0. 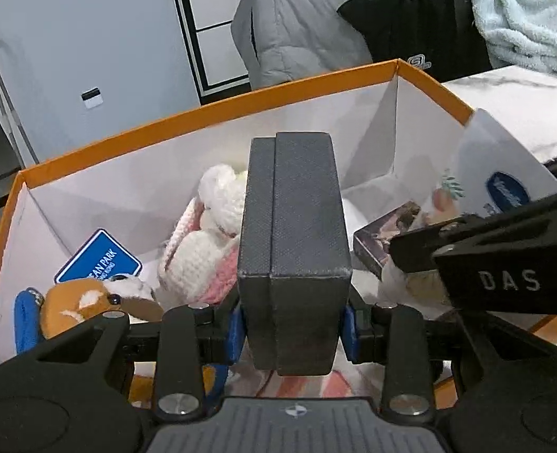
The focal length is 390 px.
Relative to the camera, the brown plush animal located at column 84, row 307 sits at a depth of 14.1 cm.
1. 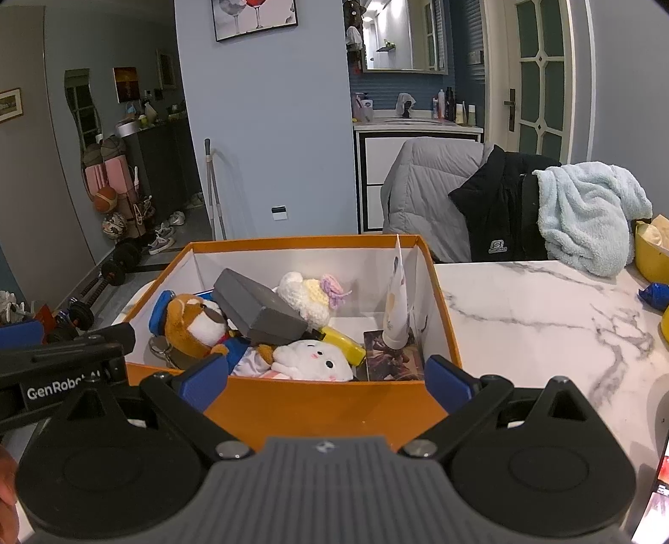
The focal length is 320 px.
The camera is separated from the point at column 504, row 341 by 36.1 cm.
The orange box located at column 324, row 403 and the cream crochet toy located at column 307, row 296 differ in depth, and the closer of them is the orange box.
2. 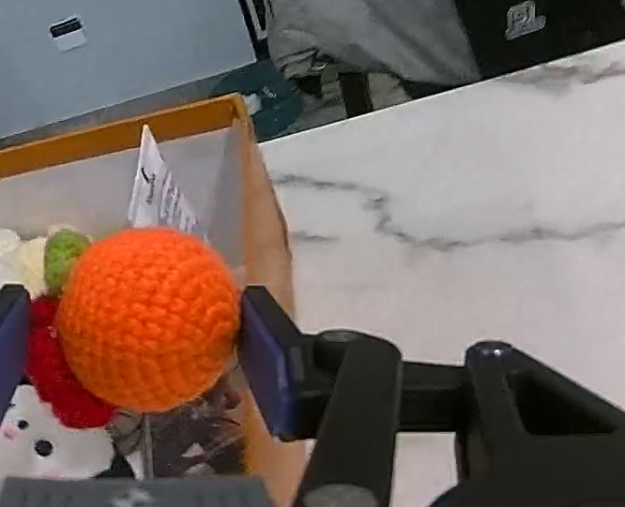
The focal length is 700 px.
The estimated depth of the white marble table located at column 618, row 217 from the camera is 37.9 cm.
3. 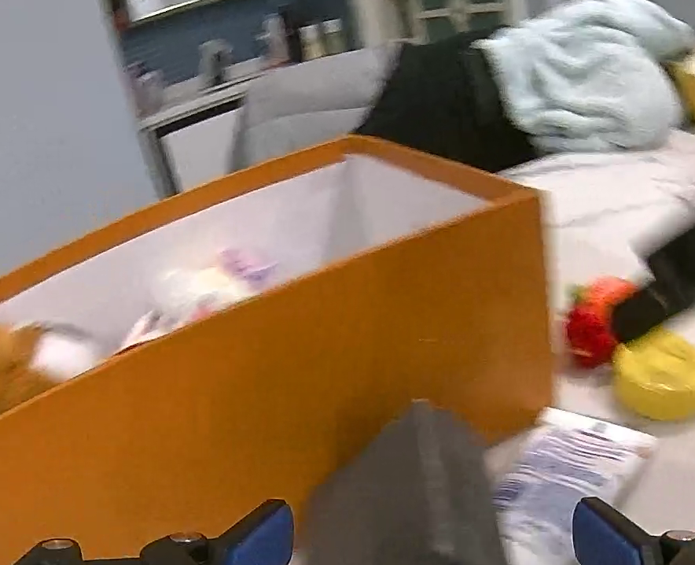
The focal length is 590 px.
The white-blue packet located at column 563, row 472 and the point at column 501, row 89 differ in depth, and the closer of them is the white-blue packet located at column 563, row 472.
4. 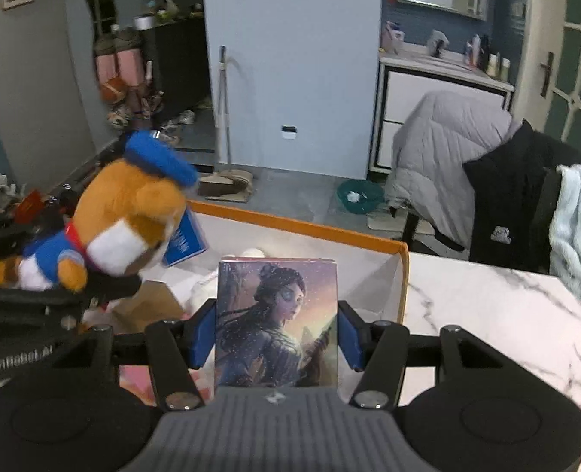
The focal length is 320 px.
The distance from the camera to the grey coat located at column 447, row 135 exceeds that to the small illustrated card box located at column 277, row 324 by 56.6 cm.
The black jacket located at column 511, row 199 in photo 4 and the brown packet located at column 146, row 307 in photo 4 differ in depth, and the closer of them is the brown packet.
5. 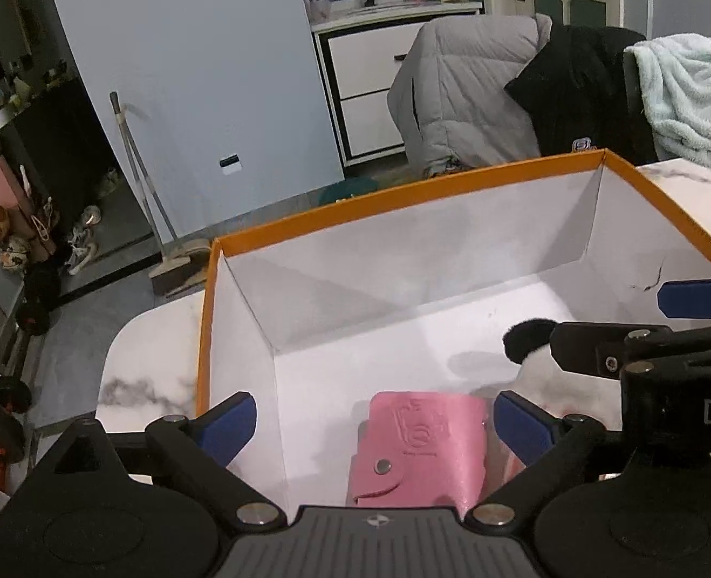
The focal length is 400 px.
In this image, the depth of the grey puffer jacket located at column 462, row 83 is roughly 70.1 cm.
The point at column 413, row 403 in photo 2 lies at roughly 9.8 cm from the camera.
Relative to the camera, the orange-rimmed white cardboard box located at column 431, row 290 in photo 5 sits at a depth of 31.6 cm.
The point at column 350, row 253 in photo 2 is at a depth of 40.6 cm.
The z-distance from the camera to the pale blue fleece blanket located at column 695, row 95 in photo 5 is 40.4 cm.
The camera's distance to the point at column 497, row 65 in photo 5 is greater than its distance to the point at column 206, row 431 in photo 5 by 55.5 cm.
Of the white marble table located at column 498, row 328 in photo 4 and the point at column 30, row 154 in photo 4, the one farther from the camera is the point at column 30, row 154 in photo 4.
